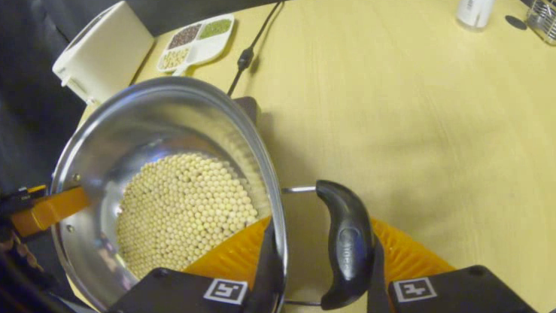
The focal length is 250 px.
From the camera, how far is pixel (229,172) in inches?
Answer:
Looks like 8.7 inches.
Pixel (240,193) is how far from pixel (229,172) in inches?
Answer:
Straight line: 1.0 inches.
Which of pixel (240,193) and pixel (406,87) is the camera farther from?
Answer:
My answer is pixel (406,87).
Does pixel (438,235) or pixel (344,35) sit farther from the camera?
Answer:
Pixel (344,35) sits farther back.
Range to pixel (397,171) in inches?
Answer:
9.1 inches, roughly.
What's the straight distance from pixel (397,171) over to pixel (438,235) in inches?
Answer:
Close to 3.6 inches.
